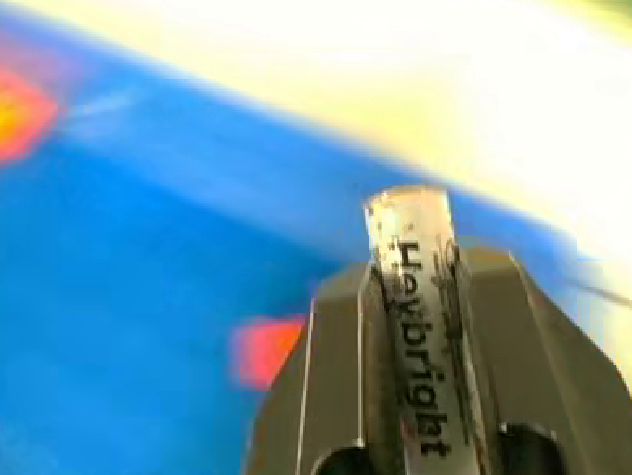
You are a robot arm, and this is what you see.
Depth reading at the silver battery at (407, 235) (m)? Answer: approximately 0.093 m
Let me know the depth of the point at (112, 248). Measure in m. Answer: approximately 0.239 m
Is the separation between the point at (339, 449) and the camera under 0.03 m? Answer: no
